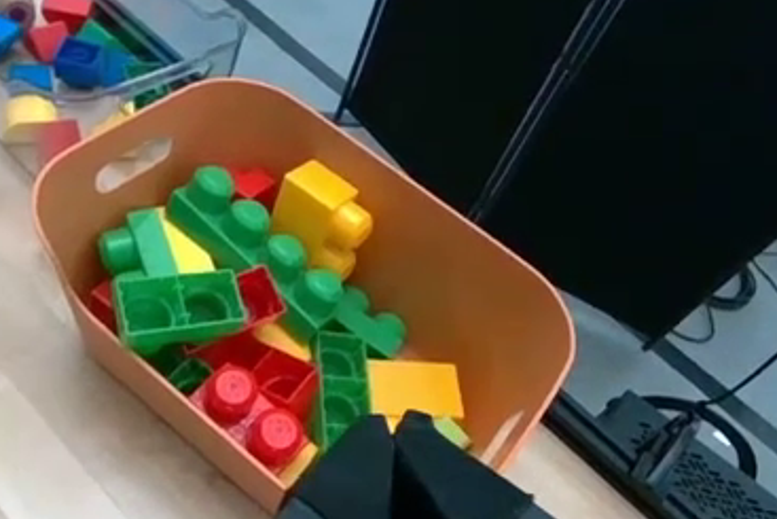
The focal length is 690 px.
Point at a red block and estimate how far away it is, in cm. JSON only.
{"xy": [66, 7], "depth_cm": 54.6}
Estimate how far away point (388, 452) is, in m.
0.09
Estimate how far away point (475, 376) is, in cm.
43.9
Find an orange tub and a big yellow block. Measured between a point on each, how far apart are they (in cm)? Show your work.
Orange tub: pixel (439, 274), depth ≈ 42.8 cm
Big yellow block: pixel (320, 217), depth ≈ 42.4 cm
Difference in the image plane ≈ 8.2 cm
Depth difference = 42.8 - 42.4 = 0.4 cm
Total distance = √(difference in the image plane² + depth difference²) = √(8.2² + 0.4²) = 8.2 cm
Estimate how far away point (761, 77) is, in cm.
118.6
